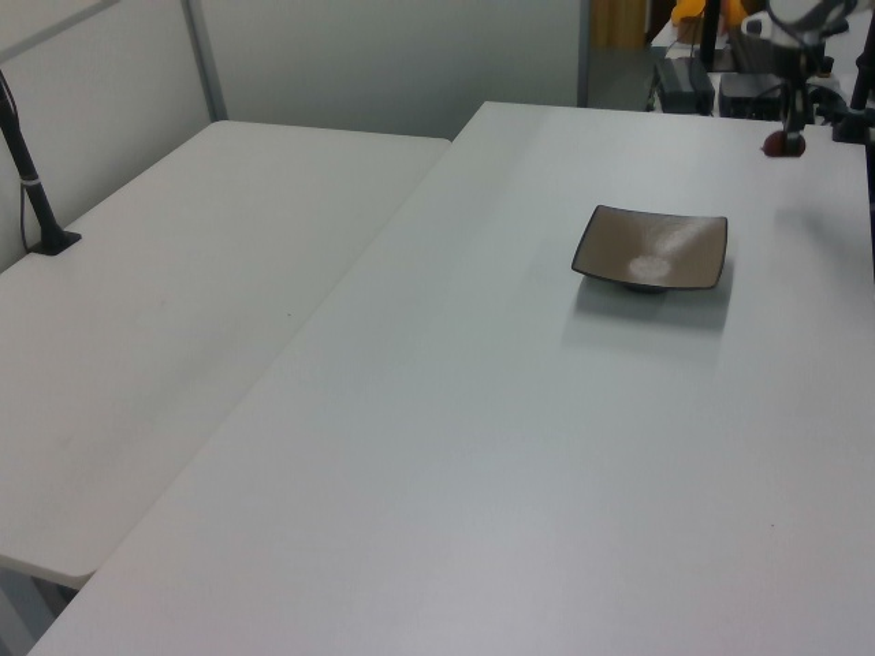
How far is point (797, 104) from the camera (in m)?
1.278
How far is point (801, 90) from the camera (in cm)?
127.9
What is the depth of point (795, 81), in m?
1.273
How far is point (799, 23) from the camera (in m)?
1.112
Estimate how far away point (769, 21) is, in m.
1.256
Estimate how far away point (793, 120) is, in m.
1.292
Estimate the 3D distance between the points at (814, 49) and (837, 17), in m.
0.134
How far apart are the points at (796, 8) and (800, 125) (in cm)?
24.6
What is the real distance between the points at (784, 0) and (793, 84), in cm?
20.1
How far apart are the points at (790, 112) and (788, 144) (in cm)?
8.2
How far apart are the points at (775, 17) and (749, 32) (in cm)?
17.5
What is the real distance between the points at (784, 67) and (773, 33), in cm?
5.4
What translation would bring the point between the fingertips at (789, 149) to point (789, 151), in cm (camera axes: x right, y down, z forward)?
-0.7, 0.6, -1.7
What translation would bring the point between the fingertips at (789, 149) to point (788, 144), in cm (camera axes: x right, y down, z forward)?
-1.3, -0.4, -2.4
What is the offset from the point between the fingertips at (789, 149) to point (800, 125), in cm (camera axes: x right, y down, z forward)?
-1.4, -2.3, -7.4
